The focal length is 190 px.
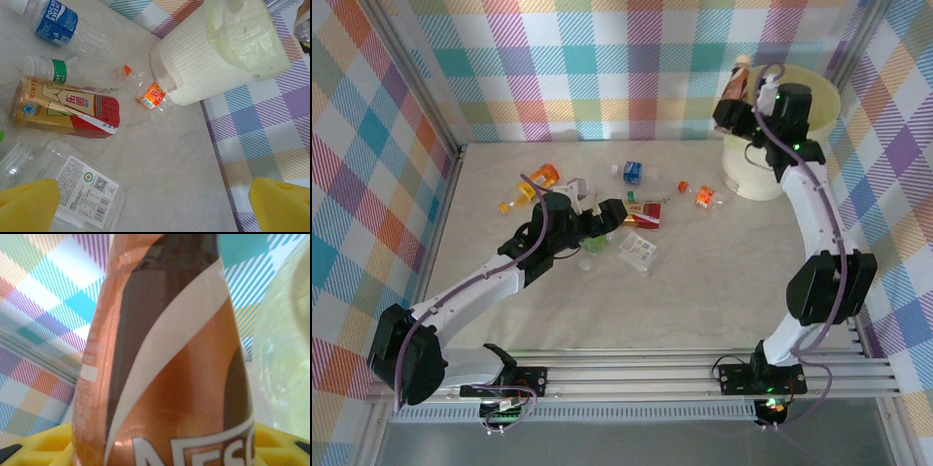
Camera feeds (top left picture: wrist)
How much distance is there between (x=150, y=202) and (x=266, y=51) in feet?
1.271

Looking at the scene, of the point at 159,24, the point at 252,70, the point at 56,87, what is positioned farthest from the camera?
the point at 159,24

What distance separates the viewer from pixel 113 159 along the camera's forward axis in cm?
34.8

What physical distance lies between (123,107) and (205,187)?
0.337 meters

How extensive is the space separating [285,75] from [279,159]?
0.275 meters

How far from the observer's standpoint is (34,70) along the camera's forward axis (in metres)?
0.257

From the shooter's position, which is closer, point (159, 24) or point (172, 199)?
point (172, 199)

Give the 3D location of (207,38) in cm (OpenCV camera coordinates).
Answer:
(12.0, -16.8, 40.6)

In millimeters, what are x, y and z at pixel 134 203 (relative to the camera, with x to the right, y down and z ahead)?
(-32, 161, 349)

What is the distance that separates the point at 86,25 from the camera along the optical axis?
329mm

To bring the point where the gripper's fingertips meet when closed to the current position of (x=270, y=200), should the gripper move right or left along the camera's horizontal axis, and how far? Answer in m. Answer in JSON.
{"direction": "right", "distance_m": 0.049}

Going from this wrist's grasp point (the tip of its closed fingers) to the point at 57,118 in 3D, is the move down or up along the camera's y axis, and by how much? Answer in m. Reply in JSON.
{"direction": "up", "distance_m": 0.033}

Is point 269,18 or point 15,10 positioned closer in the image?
point 15,10

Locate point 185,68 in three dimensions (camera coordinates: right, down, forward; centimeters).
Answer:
(8.4, -12.0, 47.7)

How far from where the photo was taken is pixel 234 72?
44.3 cm

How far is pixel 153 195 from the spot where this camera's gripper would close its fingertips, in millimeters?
324

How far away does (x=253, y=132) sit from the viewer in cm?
66.3

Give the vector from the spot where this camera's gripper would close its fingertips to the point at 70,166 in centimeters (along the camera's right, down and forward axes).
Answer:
(-10.3, 2.8, 14.5)

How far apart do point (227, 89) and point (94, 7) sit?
39.6 centimetres

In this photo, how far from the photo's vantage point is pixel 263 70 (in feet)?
1.407

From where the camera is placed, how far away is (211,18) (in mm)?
403

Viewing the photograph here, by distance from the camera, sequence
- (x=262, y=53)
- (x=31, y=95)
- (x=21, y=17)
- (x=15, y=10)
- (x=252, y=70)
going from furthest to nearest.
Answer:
(x=252, y=70), (x=262, y=53), (x=21, y=17), (x=15, y=10), (x=31, y=95)

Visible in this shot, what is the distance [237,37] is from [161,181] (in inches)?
13.53

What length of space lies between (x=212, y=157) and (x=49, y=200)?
62.7 centimetres

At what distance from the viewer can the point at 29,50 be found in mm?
300

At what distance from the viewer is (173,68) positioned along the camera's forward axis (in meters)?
0.492

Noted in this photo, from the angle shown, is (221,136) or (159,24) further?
(221,136)
